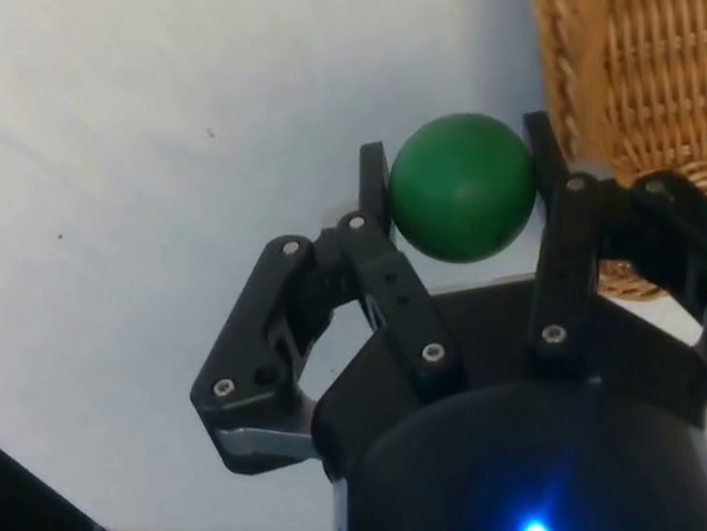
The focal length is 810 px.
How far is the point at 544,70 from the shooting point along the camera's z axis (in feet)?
0.932

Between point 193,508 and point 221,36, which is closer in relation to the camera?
point 221,36

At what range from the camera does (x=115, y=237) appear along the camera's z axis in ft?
1.438

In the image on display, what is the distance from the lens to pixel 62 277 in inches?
18.17

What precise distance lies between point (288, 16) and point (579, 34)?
12.5 cm

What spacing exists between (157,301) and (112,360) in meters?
0.066

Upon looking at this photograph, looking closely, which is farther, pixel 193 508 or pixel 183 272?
pixel 193 508

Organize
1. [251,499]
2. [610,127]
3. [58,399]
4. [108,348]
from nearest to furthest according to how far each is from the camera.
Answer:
[610,127]
[108,348]
[58,399]
[251,499]

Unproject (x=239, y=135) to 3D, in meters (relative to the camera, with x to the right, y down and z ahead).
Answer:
(-0.054, -0.062, 0.389)

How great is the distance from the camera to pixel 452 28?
13.57 inches

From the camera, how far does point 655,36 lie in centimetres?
32.4

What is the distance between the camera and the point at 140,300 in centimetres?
47.0

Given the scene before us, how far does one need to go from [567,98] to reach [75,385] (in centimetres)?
37.5

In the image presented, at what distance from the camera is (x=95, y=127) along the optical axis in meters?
0.392

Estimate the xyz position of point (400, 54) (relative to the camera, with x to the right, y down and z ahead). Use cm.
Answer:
(2.0, -9.2, 35.4)

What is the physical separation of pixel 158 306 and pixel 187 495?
0.201 m

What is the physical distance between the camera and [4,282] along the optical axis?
18.44 inches
